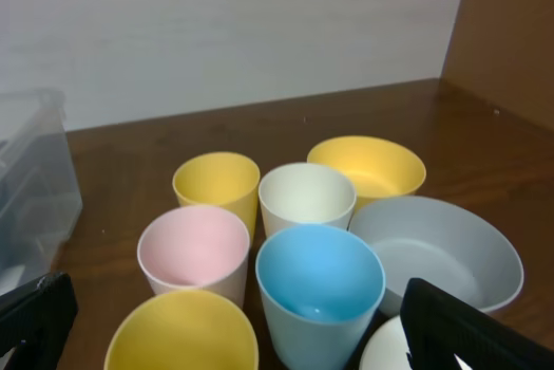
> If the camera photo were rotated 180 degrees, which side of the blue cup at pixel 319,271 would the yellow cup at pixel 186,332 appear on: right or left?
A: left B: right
B
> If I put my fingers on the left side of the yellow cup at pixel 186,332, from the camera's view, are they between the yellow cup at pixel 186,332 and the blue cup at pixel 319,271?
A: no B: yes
A
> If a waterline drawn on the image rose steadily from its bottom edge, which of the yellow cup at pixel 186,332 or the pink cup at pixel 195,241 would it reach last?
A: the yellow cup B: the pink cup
B
